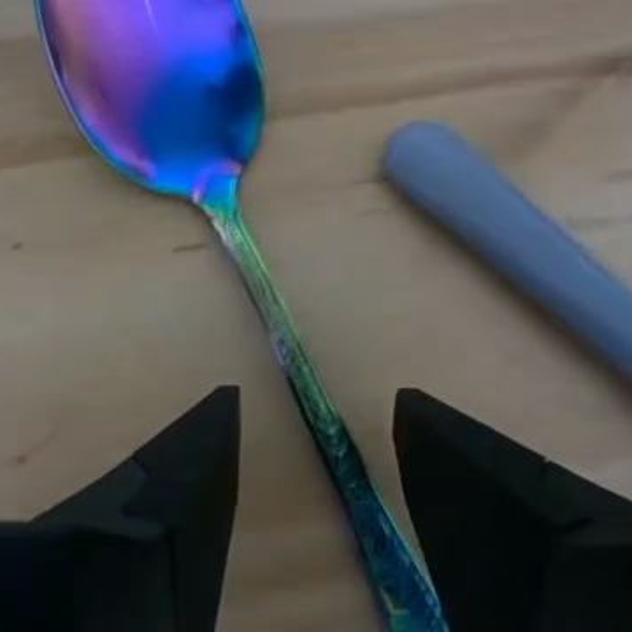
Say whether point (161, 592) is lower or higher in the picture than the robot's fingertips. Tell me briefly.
Point (161, 592) is lower in the picture.
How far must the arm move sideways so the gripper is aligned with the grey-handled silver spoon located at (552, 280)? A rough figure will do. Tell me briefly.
Roughly 0.05 m to the right for the grey-handled silver spoon located at (552, 280).
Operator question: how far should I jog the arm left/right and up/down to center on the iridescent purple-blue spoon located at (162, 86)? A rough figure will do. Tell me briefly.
0.03 m to the left and 0.06 m up, then it's aligned.
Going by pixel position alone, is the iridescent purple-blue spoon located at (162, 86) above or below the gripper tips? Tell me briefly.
The iridescent purple-blue spoon located at (162, 86) appears above the gripper tips in the photo.
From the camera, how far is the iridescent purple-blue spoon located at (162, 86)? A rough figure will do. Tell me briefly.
Its depth is about 0.11 m.
